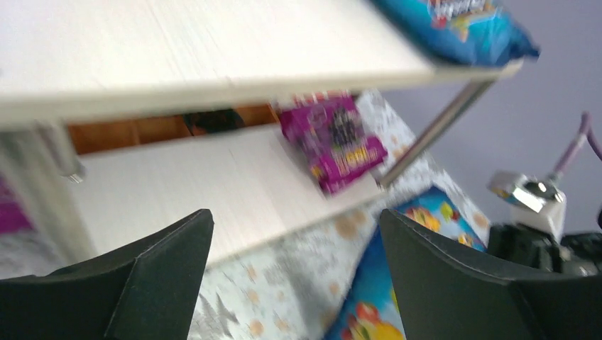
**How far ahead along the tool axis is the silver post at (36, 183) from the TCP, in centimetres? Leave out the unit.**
2.1

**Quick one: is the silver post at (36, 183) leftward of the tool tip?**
Yes.

